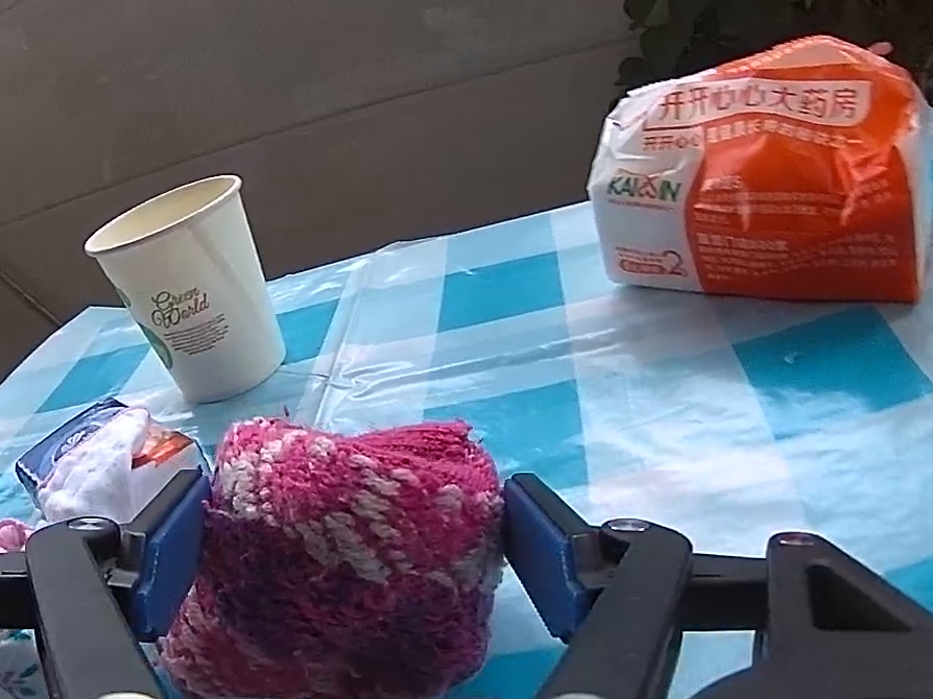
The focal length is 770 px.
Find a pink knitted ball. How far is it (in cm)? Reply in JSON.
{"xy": [350, 570], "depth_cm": 10.9}
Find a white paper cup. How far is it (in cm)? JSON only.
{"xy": [182, 264], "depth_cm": 29.6}
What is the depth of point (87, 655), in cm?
6.3
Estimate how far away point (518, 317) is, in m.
0.303
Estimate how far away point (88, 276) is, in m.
1.085
